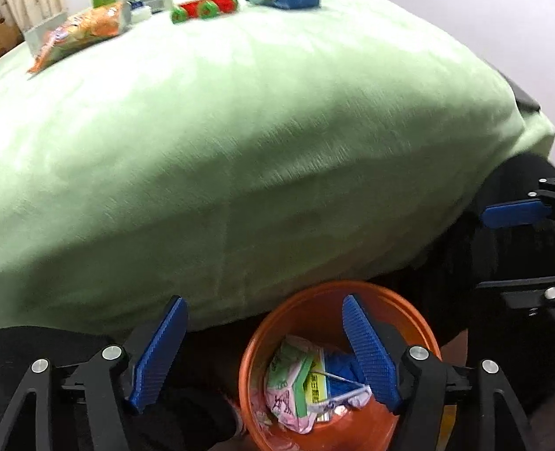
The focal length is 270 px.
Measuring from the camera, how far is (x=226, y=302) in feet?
0.810

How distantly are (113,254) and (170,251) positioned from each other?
38 mm

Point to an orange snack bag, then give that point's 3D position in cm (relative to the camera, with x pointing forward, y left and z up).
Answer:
(79,34), at (18.3, 21.7, 21.6)

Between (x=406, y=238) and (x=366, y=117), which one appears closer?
(x=366, y=117)

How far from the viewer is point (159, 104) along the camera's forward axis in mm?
121

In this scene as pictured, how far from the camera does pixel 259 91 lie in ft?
0.426

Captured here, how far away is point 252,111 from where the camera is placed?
13.0cm

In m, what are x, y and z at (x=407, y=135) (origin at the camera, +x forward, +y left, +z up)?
(0.168, -0.092, 0.064)

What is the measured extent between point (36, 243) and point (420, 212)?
324 millimetres

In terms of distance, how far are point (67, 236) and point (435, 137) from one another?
264 mm

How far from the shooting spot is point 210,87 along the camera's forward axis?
0.126 m

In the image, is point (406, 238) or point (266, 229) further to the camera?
point (406, 238)

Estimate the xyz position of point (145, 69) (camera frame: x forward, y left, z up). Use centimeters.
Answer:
(13.2, 8.0, 9.7)

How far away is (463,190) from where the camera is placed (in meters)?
0.251

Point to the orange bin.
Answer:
[334, 443]

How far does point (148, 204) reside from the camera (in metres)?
0.136

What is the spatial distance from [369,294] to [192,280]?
0.722 ft

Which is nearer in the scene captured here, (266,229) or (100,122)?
(100,122)

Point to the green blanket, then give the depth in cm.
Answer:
(220, 144), 13.1 cm

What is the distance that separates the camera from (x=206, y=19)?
0.187m
